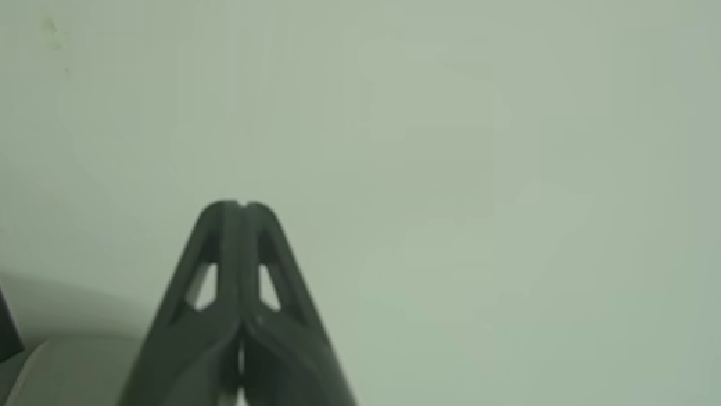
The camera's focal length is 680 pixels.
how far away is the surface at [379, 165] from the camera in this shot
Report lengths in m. 0.661 meters.
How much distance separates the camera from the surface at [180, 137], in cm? 65.3 centimeters.
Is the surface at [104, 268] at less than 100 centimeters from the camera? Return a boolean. True
